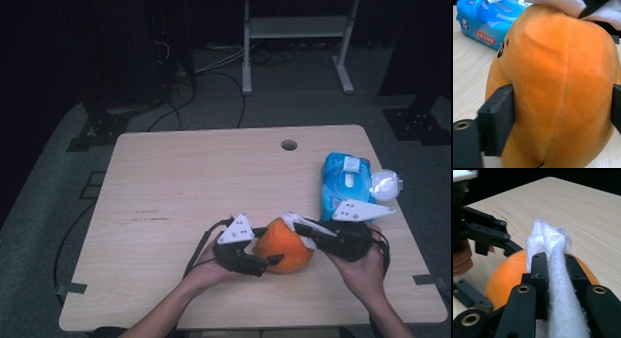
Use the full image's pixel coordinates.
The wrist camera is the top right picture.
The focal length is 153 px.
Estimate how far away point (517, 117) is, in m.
0.085
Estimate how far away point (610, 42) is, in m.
0.092
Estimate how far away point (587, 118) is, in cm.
7.8
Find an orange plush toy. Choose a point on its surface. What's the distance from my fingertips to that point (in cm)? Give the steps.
Where the fingertips would meet: pixel (561, 94), depth ≈ 11.4 cm
Orange plush toy: pixel (554, 91), depth ≈ 7.5 cm
Ahead = object depth - fingertip depth = 7.5 - 11.4 = -3.9 cm
Right of the fingertips ≈ -0.7 cm
Down from the fingertips ≈ -0.4 cm
Total distance = √(ahead² + right² + down²) = √((-3.9)² + (-0.7)² + (-0.4)²) = 4.0 cm
